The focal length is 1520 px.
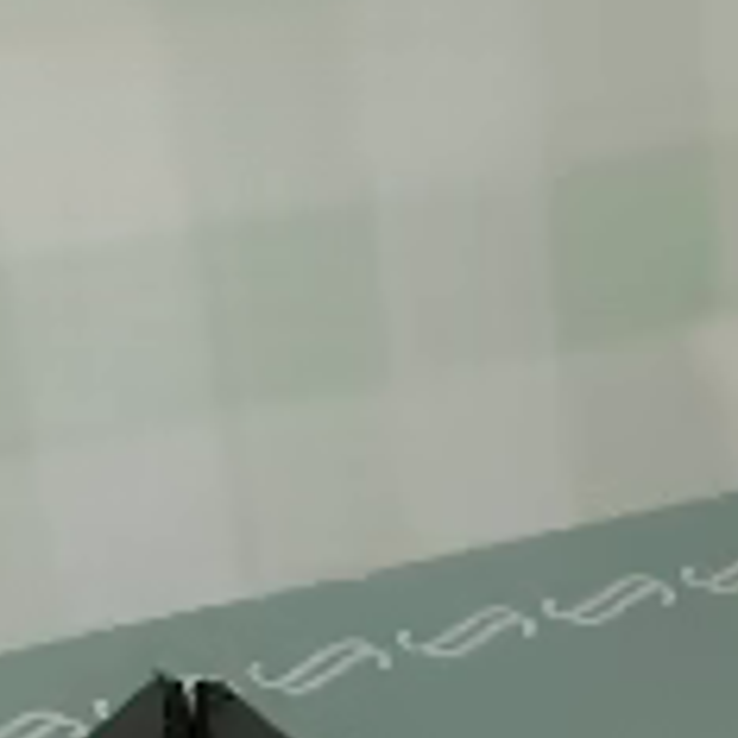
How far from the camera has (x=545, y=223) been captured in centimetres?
33.9

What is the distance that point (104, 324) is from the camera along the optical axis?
12.21 inches

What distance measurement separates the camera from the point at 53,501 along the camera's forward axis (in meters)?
0.310

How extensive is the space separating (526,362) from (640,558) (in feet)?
0.178

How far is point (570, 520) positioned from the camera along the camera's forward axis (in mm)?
347

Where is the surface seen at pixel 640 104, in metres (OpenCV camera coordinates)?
(0.058, -0.057, 0.344)

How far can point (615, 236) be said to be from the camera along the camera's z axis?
0.344m

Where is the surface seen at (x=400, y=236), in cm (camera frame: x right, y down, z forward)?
(0.6, -2.8, 32.9)

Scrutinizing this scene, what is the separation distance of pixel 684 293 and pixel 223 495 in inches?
4.48

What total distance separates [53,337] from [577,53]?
0.419 ft

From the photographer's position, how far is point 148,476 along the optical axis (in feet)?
1.034

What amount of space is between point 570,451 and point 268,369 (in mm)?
73

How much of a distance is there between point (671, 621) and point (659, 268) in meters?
0.082

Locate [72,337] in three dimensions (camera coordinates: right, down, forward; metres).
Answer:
(-0.061, -0.007, 0.308)

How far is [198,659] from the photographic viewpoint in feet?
1.056

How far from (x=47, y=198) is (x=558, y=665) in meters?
0.155

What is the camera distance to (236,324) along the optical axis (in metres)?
0.319

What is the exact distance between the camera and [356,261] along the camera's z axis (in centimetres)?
32.6
